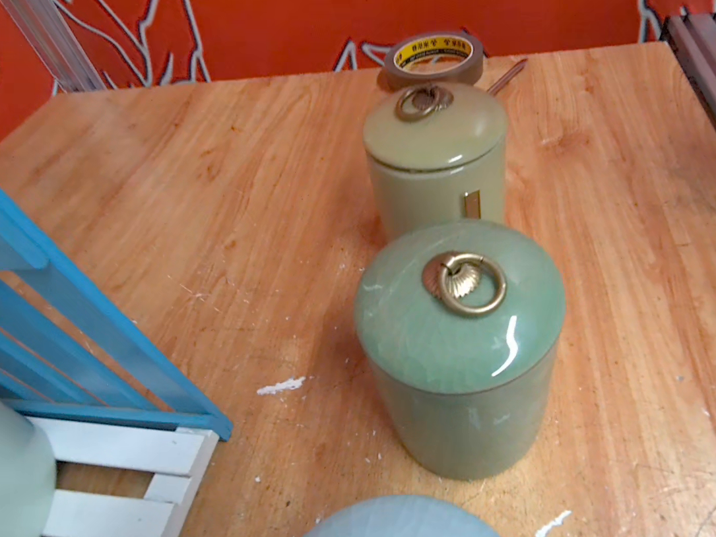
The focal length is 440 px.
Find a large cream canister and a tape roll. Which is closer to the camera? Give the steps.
Large cream canister: at (435, 134), depth: about 22.5 cm
Tape roll: at (422, 55), depth: about 48.0 cm
Compare the depths: 22.5 < 48.0
Closer: large cream canister
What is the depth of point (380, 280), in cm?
16.7
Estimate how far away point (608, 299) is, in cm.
26.4
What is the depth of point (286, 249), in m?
0.324
